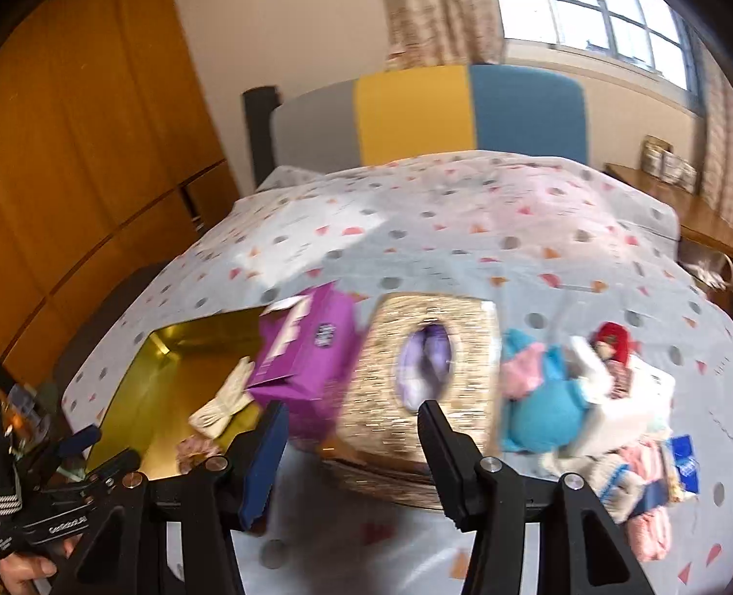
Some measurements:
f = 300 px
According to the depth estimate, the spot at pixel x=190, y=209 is 48 in from the camera.
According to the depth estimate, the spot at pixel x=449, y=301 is 10 in from the camera.
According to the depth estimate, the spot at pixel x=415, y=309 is 10 in from the camera.
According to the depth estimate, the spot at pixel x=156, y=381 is 15 in from the camera.
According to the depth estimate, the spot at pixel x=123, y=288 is 31 in from the camera.
